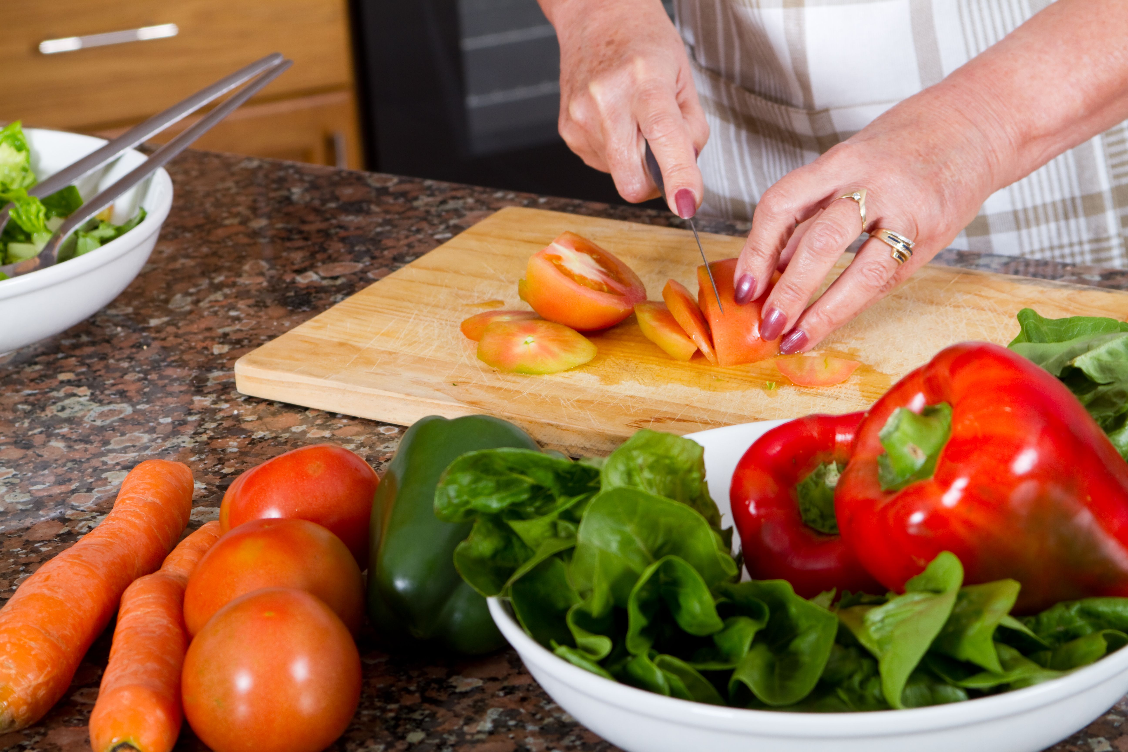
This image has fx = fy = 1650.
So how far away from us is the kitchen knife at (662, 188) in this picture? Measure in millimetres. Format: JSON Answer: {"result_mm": 1028}
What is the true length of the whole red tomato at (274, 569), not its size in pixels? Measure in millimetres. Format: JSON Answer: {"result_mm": 67}
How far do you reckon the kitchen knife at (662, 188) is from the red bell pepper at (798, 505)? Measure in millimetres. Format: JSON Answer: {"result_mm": 430}
